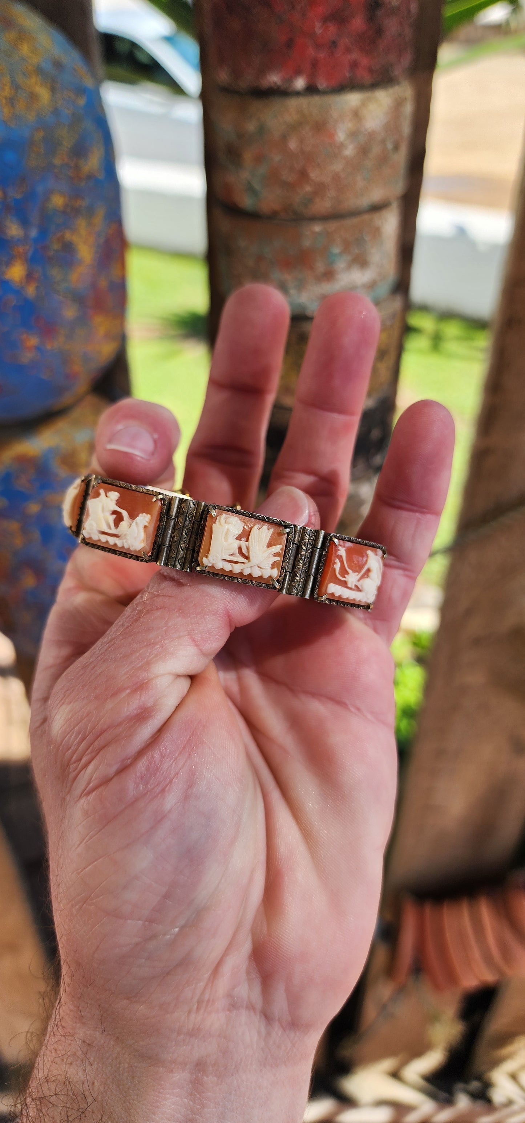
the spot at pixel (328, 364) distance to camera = 27.5 cm
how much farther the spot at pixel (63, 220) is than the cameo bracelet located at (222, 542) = 3.8 cm
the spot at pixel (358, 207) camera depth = 26.5 cm
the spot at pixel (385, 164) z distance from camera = 26.3 cm
